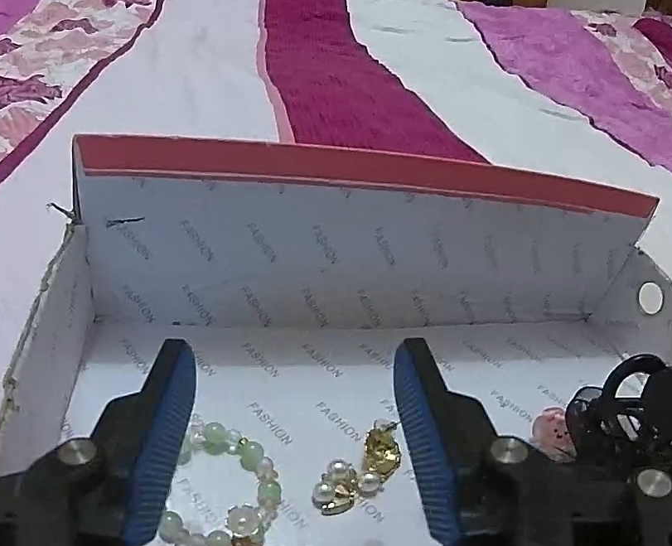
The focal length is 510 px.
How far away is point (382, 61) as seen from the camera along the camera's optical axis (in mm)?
726

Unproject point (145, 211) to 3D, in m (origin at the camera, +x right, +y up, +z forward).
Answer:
(-0.072, 0.023, 0.182)

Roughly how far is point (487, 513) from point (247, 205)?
0.146 meters

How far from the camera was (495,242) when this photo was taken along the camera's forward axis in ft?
0.736

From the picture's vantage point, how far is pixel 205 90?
0.473 metres

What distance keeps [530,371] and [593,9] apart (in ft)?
8.066

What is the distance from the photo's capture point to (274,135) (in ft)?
1.321

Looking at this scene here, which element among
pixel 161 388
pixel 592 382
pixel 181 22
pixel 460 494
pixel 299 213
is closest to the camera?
pixel 460 494

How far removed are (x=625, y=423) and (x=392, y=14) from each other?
1.009m

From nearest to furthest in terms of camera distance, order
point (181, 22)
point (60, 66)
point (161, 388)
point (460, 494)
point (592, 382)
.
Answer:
point (460, 494), point (161, 388), point (592, 382), point (60, 66), point (181, 22)

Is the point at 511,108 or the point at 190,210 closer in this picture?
the point at 190,210

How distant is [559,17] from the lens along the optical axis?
115.5 centimetres

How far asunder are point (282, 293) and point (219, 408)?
0.060 m

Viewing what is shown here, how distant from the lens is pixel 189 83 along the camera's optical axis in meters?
0.488

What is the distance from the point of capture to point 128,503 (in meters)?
0.070

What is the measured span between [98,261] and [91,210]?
0.97 inches

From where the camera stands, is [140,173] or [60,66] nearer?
[140,173]

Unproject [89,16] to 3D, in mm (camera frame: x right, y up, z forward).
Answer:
(-421, 441, 723)

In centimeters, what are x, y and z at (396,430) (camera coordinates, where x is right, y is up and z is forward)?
(2.4, -6.0, 18.6)

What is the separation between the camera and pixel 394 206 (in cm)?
20.3

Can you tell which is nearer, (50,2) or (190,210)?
(190,210)

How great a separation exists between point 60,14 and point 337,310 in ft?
2.722

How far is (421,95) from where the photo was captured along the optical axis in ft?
1.939
